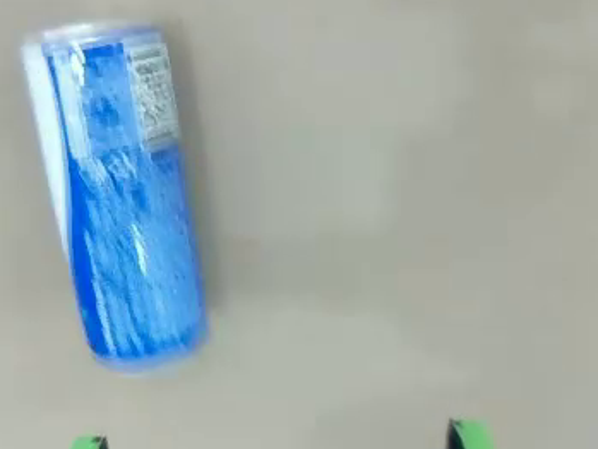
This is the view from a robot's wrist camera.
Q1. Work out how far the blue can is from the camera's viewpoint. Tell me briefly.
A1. Along the camera's viewing axis, the blue can is 20.1 cm out.

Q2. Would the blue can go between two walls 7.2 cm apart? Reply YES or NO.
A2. YES

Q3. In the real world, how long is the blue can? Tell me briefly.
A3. At its longest, the blue can measures roughly 12.6 cm.

